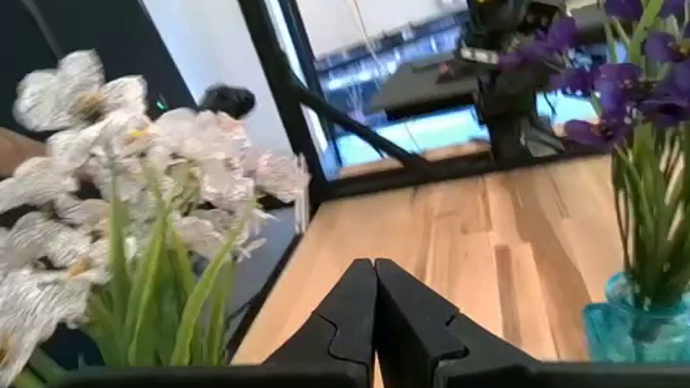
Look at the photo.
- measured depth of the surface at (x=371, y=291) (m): 0.084
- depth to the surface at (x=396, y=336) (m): 0.078
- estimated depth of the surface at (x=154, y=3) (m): 3.215
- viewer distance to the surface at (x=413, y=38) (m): 3.266
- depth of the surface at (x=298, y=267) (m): 0.666
